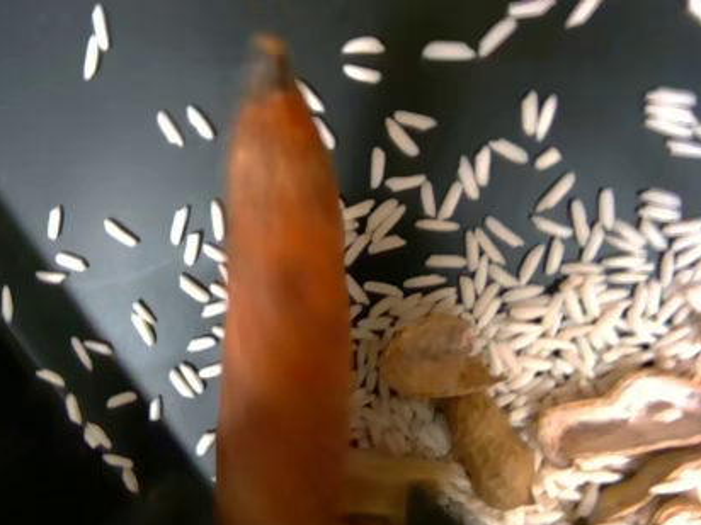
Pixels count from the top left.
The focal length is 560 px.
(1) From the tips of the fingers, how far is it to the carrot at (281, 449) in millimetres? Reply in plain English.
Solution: Measured at the fingertips, my distance to the carrot at (281, 449) is 21 millimeters.
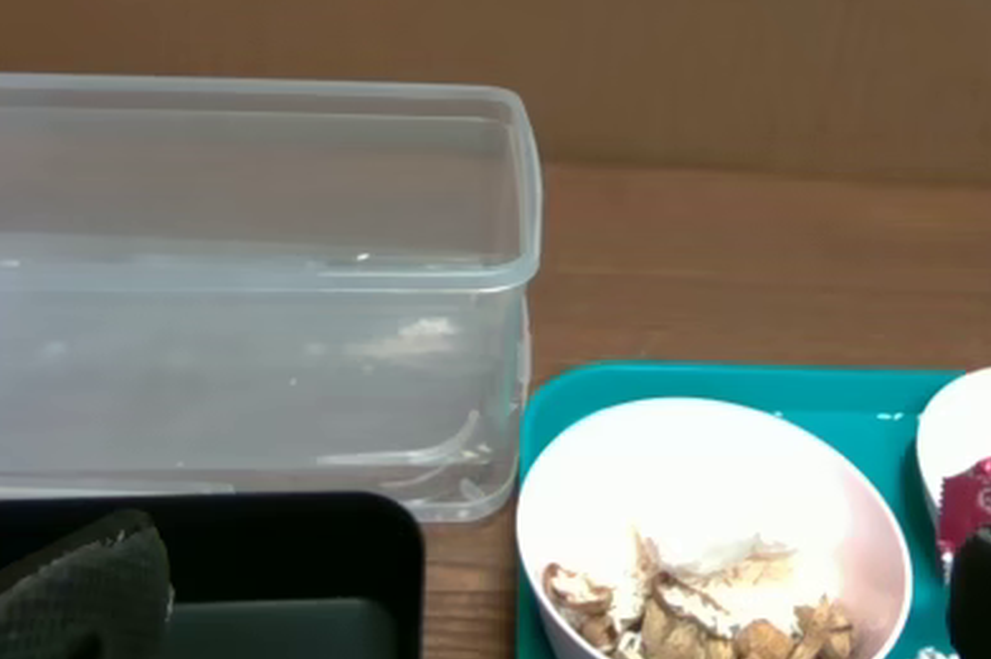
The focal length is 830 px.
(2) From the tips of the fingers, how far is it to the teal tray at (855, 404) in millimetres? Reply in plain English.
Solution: Measured at the fingertips, my distance to the teal tray is 318 millimeters.
